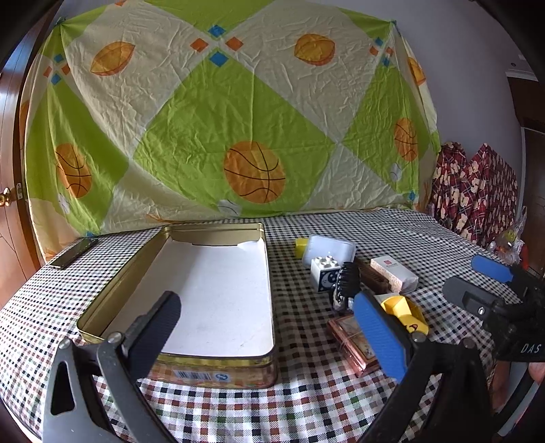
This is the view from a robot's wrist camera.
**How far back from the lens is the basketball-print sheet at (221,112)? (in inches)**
about 16.7 inches

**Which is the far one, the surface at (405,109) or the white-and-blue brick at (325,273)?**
the surface at (405,109)

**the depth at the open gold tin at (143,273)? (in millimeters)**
about 281 millimeters

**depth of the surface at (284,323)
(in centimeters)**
about 21.5 centimeters

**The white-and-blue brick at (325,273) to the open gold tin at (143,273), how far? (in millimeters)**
about 270 millimeters

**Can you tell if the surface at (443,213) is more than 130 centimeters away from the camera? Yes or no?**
no

